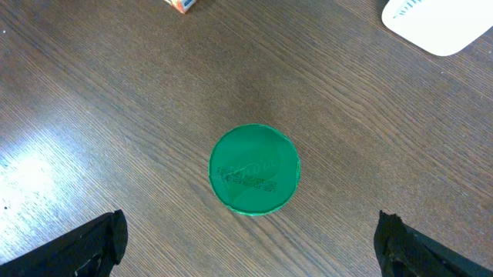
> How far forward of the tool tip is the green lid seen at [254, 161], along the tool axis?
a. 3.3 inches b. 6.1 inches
a
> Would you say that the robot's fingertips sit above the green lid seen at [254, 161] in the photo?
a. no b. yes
a
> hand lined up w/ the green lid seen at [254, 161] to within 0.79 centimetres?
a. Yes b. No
b
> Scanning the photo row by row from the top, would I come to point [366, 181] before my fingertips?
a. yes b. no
a
